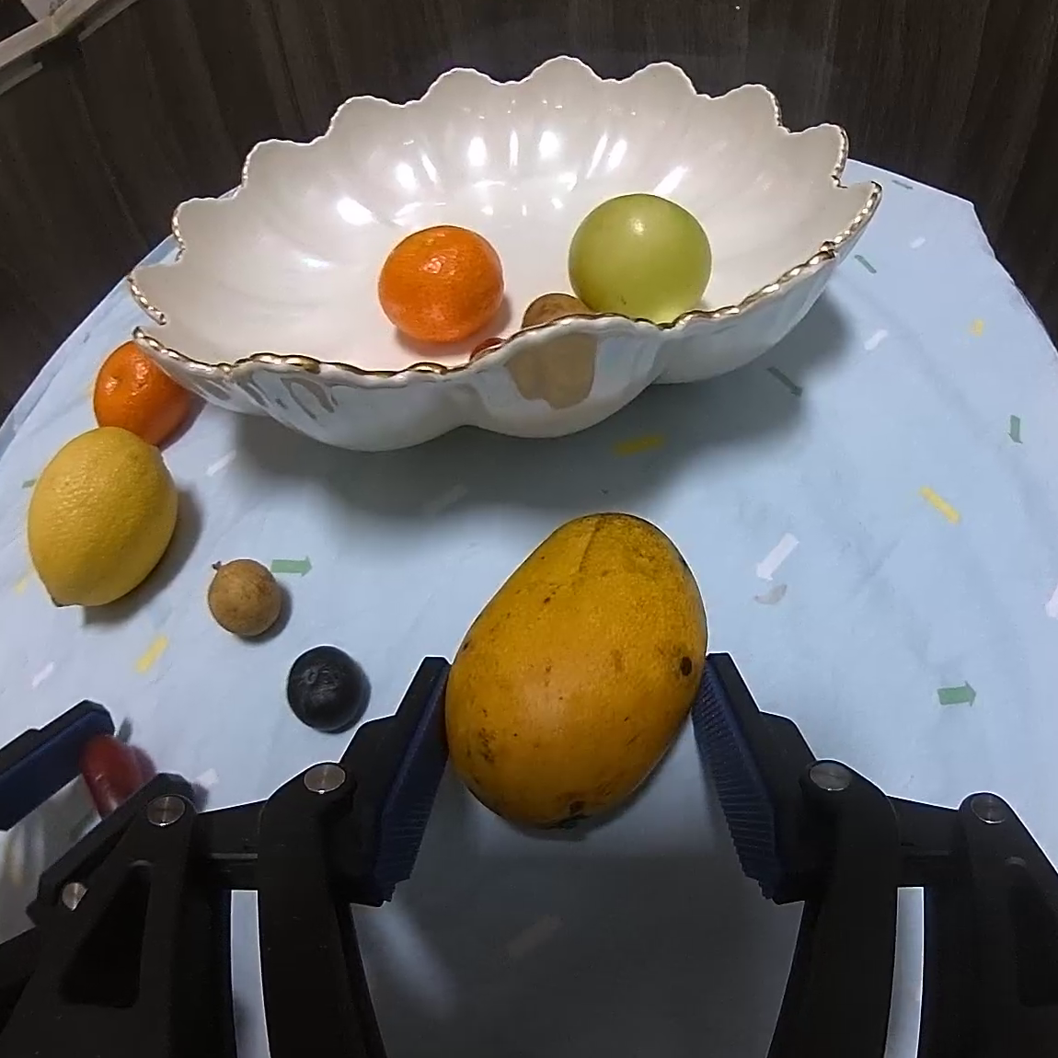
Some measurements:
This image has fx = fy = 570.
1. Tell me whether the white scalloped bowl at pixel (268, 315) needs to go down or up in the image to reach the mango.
Down.
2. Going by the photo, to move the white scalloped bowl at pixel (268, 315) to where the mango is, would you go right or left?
Right.
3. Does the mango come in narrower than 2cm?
No.
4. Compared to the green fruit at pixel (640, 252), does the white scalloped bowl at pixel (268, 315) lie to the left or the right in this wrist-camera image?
Left.
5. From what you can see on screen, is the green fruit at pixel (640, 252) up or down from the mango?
Up.
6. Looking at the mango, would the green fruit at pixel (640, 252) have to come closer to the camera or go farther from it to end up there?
Closer.
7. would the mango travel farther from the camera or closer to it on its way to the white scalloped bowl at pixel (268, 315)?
Farther.
